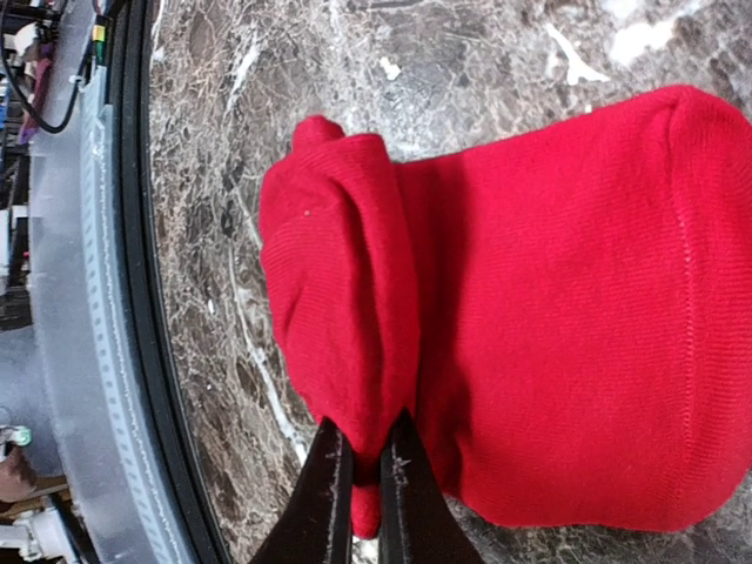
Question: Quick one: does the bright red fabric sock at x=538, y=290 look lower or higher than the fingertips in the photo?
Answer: In the photo, the bright red fabric sock at x=538, y=290 appears higher than the fingertips.

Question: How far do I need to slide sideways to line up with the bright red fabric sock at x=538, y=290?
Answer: 2.9 centimeters to the right or so.

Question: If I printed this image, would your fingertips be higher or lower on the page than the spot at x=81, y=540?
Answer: The fingertips are higher in the image.

